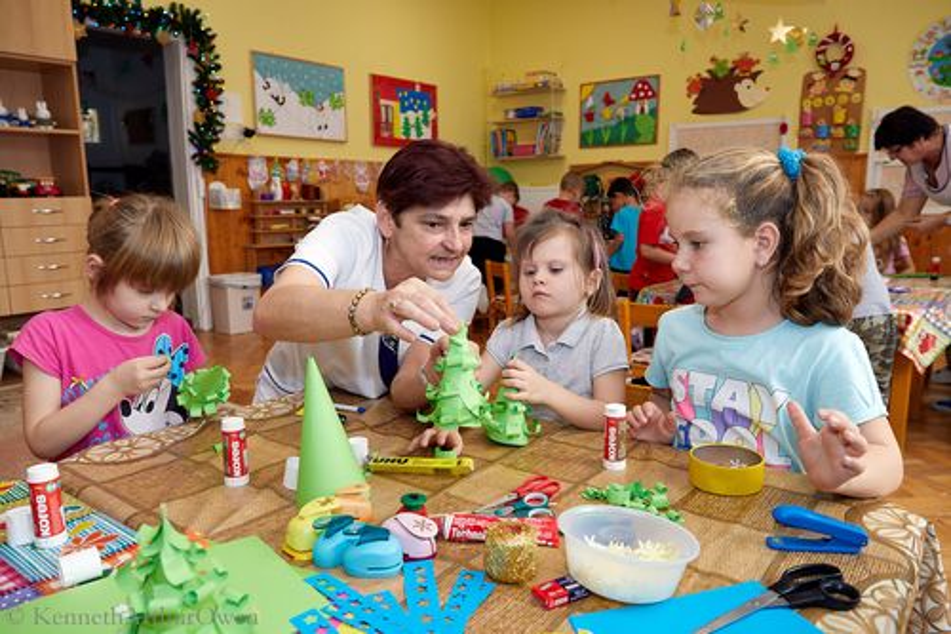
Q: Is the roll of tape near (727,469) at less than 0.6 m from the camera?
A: No.
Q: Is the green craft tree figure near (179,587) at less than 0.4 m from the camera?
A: No.
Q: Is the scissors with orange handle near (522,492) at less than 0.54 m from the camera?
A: No.
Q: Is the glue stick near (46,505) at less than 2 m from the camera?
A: Yes.
